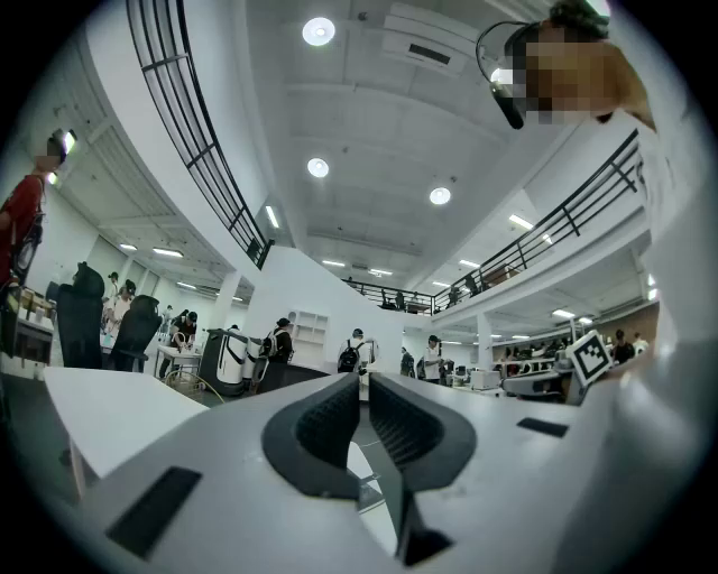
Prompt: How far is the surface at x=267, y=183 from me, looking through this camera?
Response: Approximately 153.6 in

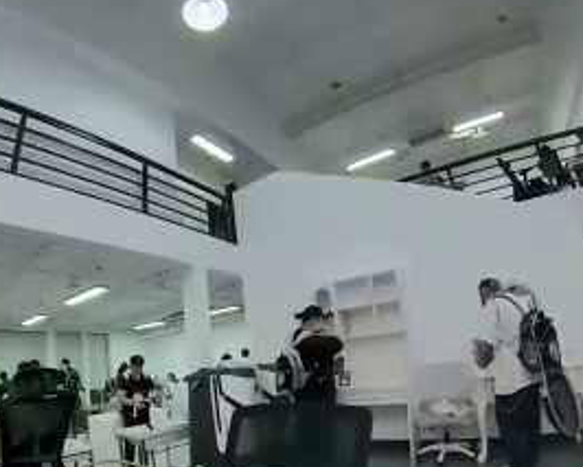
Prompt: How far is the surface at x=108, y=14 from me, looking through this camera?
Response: Approximately 150.1 in

